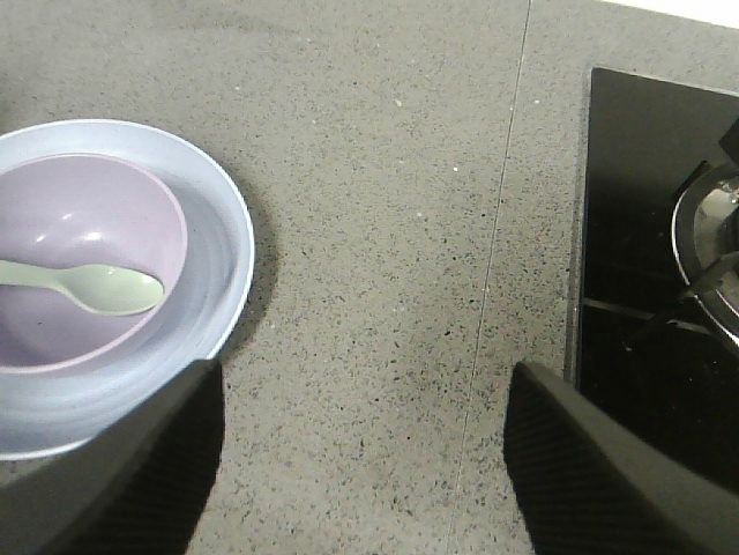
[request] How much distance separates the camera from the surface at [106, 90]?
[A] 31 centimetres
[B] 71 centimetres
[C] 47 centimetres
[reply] C
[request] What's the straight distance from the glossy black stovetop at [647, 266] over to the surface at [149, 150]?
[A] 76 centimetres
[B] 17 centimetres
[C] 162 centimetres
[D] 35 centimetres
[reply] D
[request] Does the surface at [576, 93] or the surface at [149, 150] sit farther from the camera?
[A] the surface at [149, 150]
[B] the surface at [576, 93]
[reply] B
